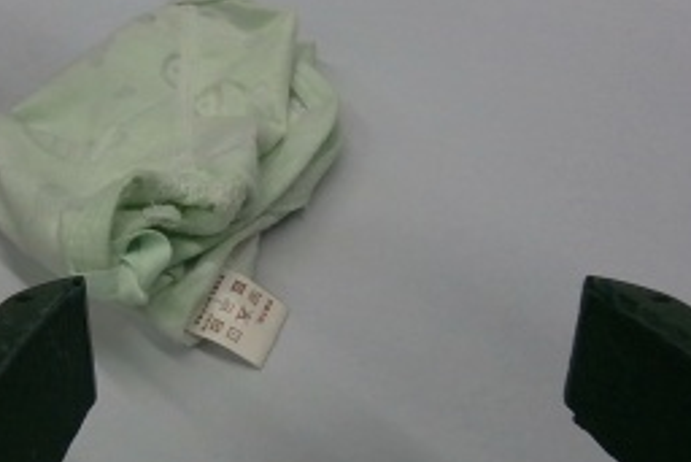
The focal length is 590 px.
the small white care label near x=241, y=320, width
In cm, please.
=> Something like 2.0 centimeters.
